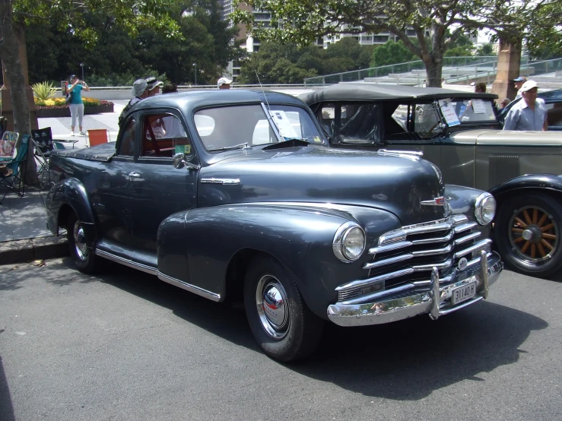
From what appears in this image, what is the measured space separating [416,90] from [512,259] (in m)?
2.35

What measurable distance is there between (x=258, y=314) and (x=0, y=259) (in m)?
3.97

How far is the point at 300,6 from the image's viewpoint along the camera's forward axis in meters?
11.6

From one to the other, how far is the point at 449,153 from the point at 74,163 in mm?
4159

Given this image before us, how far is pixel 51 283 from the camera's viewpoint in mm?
6074

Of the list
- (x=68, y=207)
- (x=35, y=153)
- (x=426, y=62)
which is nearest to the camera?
(x=68, y=207)

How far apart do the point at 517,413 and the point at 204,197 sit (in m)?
2.68

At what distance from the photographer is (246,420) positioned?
331cm

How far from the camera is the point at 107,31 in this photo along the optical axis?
45.0m

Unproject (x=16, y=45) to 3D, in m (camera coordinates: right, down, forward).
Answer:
(-4.07, -2.54, 9.02)

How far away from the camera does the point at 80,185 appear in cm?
609

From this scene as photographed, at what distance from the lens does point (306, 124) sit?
5.45 meters

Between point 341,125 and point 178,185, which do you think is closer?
point 178,185

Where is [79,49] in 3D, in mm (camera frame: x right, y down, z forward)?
(-14796, -11809, 43125)

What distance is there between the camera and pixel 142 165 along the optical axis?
5.40m

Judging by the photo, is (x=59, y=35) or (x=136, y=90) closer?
(x=136, y=90)

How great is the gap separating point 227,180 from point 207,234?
1.61ft

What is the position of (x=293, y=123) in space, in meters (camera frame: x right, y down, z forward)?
(0.11, -0.79, 5.30)

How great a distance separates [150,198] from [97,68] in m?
42.5

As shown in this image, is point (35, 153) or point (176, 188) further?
point (35, 153)

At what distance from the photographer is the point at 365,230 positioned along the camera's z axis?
11.9ft

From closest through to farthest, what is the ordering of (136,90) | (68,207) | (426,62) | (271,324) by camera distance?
(271,324)
(68,207)
(136,90)
(426,62)

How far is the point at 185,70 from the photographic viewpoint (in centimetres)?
5275
